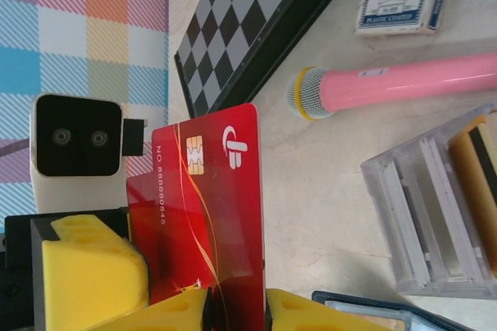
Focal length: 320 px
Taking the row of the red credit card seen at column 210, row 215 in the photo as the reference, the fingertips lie below it.
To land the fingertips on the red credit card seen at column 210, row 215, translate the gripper 1 cm left, 2 cm up and 1 cm forward.
